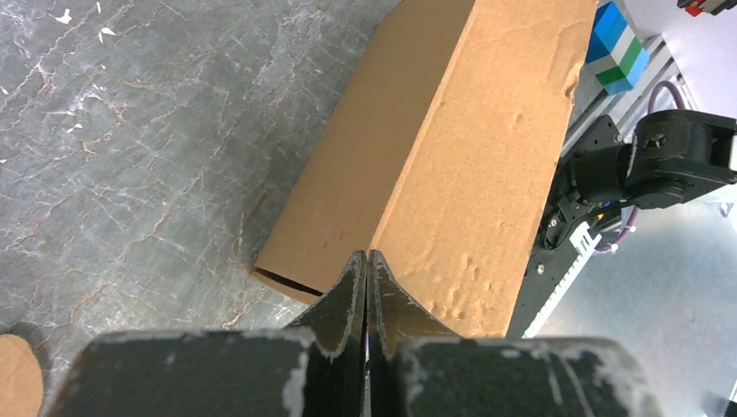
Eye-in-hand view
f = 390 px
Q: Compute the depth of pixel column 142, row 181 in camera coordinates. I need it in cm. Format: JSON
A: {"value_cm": 28.3}
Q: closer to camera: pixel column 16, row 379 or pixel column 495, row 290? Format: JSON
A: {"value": "pixel column 495, row 290"}
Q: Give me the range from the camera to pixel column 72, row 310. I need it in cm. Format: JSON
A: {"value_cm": 26.0}
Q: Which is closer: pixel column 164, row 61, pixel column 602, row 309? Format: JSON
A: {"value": "pixel column 164, row 61"}
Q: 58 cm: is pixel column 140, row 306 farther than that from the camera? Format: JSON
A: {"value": false}
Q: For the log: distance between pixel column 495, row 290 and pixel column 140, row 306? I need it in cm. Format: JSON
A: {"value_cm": 24.6}
